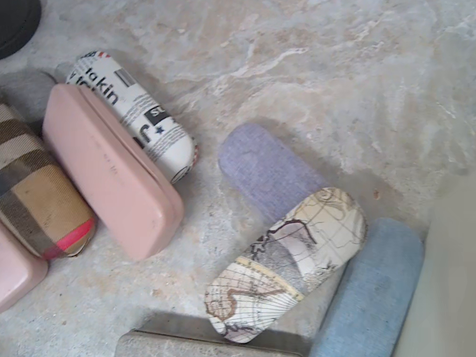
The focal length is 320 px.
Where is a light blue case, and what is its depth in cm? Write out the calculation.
Location: (365, 316)
Endpoints: (333, 298), (401, 326)
Apparent span = √((401 − 333)² + (326 − 298)²) = 74 px
Actual span ≈ 6.2 cm
Depth = focal length × actual span / apparent span = 320 × 6.2 / 74 = 26.8 cm
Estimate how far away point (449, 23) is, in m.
0.391
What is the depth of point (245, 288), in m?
0.270
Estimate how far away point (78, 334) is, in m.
0.299
